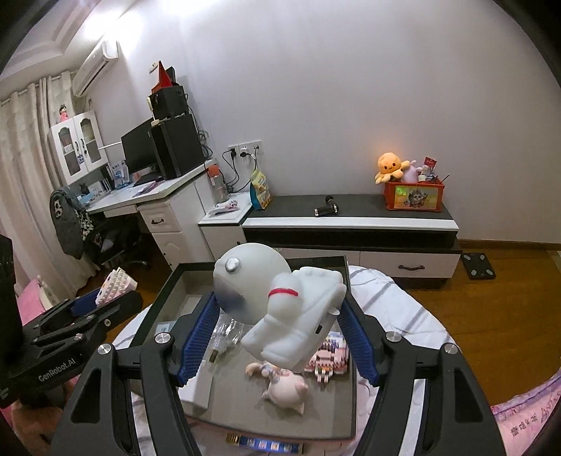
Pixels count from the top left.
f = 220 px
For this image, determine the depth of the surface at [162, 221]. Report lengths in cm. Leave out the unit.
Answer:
111.1
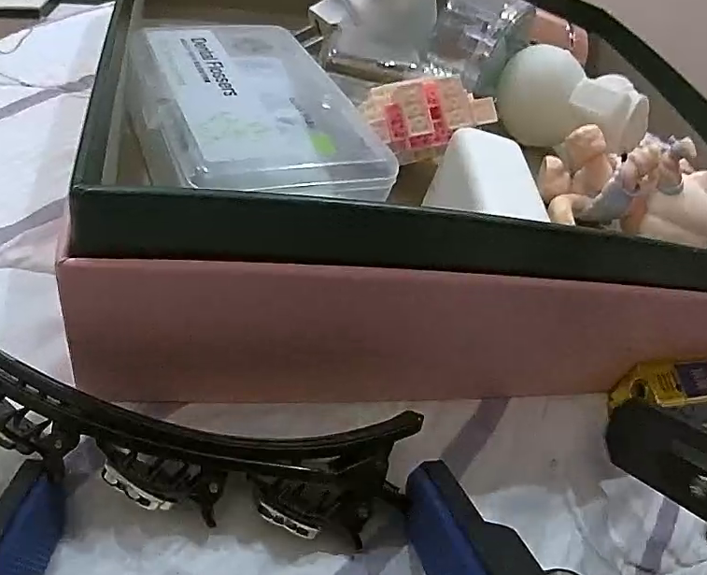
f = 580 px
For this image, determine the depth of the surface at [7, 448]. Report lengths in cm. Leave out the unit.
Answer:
9.8
